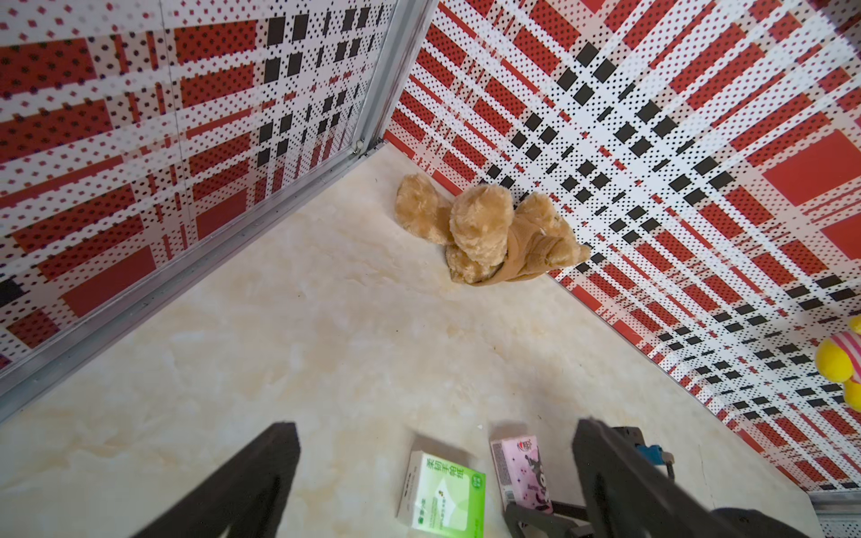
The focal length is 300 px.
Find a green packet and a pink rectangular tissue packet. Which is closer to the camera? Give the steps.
Green packet: at (441, 509), depth ≈ 26.4 cm
Pink rectangular tissue packet: at (518, 469), depth ≈ 31.9 cm
Compare the depths: 26.4 < 31.9
Closer: green packet
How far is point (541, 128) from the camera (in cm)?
47.8
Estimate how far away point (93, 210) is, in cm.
21.9
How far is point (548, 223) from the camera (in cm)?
46.1
